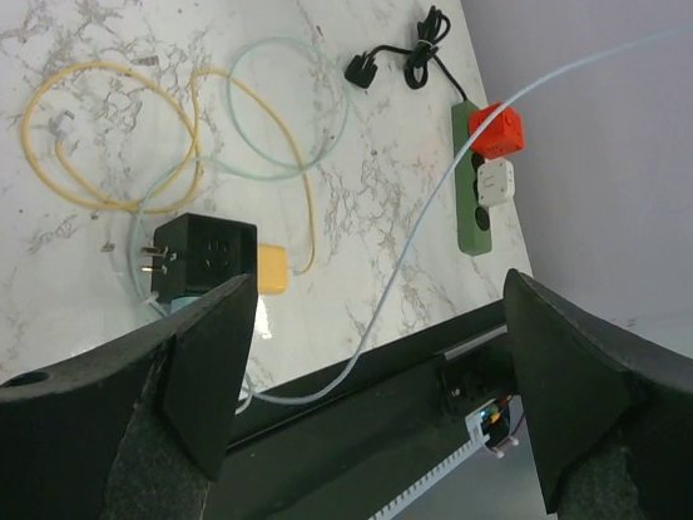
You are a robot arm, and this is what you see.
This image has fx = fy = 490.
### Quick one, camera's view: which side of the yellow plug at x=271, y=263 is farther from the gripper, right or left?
left

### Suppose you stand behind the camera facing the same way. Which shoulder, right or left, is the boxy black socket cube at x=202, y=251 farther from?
right

